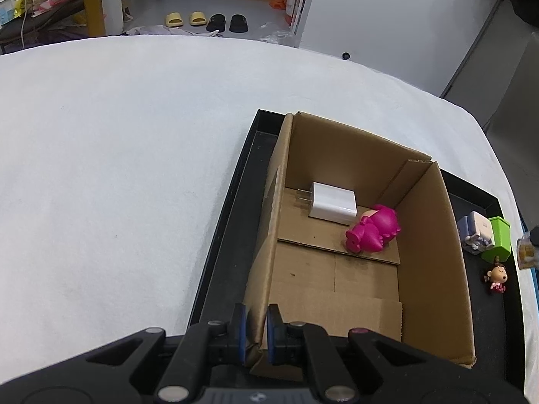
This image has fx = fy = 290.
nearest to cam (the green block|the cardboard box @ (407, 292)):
The cardboard box.
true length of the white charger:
59 millimeters.
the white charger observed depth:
259 millimeters.
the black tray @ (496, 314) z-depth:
265 millimeters.
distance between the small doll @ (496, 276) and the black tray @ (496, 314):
50 millimeters.
